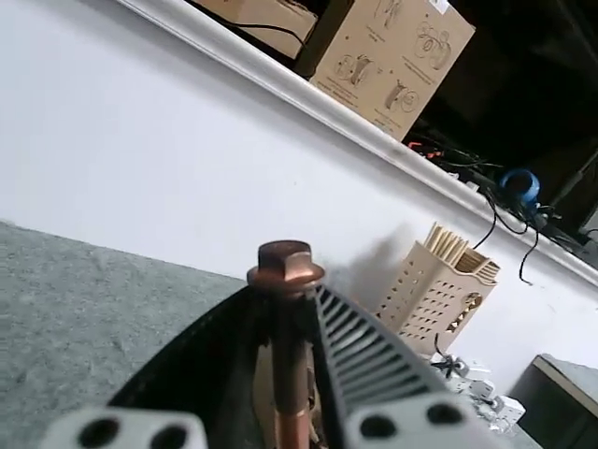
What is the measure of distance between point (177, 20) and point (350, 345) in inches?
14.42

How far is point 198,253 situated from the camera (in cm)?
53.0

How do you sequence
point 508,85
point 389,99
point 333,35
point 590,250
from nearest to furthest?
point 333,35
point 389,99
point 508,85
point 590,250

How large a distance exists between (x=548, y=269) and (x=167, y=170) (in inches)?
30.09

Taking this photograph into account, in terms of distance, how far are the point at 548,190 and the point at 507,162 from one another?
0.128 meters

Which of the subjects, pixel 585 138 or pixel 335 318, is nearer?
pixel 335 318

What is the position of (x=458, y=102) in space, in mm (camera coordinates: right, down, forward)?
(291, -222, 770)

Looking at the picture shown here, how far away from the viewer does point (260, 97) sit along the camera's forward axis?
468mm

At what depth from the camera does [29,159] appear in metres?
0.399

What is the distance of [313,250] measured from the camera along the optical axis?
0.614 m

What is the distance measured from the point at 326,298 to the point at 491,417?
1.665 ft

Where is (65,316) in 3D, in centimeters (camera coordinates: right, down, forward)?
(-18.9, 7.5, 34.5)

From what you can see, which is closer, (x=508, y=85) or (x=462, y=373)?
(x=462, y=373)

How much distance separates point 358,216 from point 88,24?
402 mm

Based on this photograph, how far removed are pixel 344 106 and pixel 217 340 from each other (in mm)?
465

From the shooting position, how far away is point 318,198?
0.572 meters

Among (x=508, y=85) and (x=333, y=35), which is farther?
(x=508, y=85)

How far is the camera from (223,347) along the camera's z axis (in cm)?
9.9

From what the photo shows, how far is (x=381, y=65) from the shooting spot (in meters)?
0.521

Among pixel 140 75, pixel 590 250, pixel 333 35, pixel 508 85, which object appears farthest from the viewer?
pixel 590 250

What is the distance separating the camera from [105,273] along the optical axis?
0.426 m

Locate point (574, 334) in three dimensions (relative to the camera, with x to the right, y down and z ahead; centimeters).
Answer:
(68.0, 27.1, 104.1)

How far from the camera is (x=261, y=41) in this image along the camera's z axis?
1.402ft
